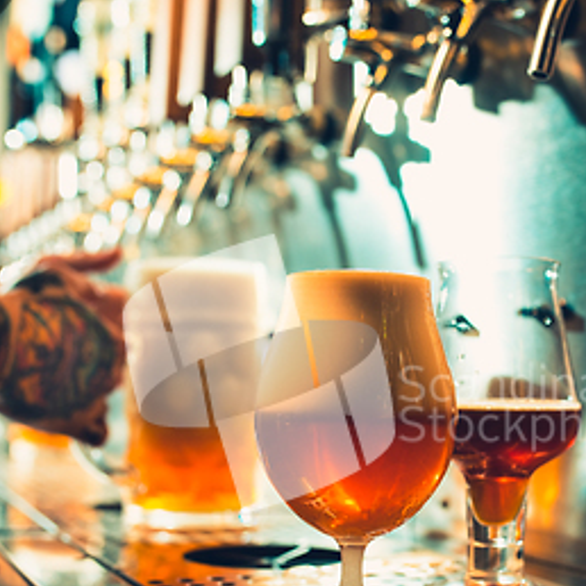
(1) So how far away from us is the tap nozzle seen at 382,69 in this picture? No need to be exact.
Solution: 30 inches or so.
